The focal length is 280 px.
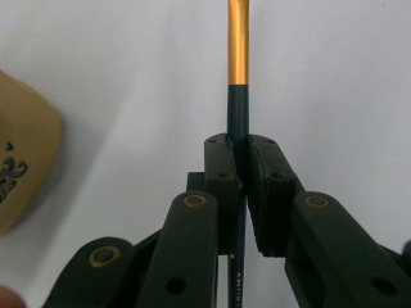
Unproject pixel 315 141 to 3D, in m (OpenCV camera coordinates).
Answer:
(0.055, -0.006, 0.139)

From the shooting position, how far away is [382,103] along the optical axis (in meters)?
0.140

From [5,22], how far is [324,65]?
0.160 metres

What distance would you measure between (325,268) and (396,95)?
12.5cm

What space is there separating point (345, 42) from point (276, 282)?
4.97 inches

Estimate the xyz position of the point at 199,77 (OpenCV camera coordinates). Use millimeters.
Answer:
(-3, -38, 139)

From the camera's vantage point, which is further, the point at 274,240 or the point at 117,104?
the point at 117,104

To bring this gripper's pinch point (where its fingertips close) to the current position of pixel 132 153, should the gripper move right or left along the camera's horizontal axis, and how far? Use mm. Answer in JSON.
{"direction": "left", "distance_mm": 47}

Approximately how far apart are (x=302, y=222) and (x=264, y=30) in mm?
109

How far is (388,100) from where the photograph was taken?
5.51 inches

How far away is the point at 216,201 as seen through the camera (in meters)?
0.070

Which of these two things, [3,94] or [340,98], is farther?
[340,98]

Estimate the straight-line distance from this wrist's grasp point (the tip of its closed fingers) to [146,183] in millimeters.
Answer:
50

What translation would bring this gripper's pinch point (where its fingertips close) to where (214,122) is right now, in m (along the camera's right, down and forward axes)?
(-0.007, -0.018, 0.027)

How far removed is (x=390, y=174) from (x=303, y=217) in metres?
0.102

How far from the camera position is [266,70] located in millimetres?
140

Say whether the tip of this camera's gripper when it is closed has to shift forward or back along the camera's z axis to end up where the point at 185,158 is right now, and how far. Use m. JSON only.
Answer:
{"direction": "forward", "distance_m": 0.027}

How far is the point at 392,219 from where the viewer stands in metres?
0.139

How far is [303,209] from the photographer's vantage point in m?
0.069

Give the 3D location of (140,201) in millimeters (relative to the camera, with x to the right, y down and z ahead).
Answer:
(-32, 24, 137)

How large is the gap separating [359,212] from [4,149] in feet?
0.512

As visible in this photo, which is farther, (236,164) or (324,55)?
(324,55)

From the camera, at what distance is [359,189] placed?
13.9 cm

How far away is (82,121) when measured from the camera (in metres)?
0.137

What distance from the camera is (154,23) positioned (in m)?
0.139
